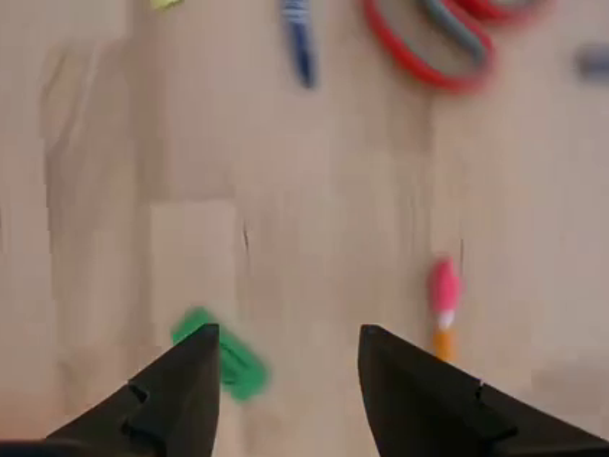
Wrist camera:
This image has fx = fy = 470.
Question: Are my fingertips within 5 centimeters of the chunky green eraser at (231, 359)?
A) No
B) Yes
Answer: A)

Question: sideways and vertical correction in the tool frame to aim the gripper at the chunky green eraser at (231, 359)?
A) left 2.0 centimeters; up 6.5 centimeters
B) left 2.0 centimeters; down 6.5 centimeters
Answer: B)

